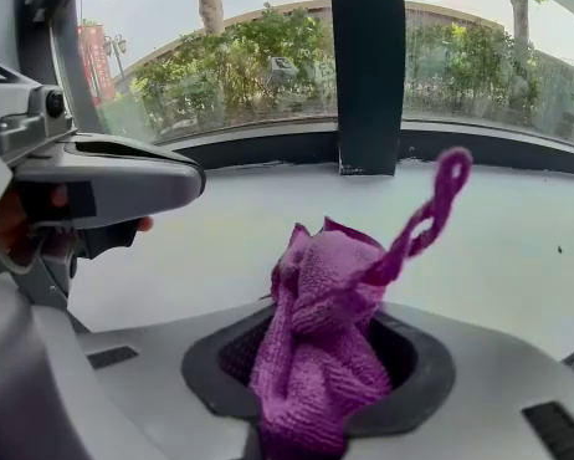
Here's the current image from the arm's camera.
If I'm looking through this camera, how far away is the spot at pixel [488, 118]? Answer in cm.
~19.7 cm
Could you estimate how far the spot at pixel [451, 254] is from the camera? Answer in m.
~0.124 m
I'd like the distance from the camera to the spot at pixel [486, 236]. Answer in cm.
~12.0 cm
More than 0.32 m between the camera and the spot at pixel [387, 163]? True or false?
false
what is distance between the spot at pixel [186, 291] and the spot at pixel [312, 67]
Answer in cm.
~36.3 cm
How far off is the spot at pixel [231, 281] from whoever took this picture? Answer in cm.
~16.0 cm
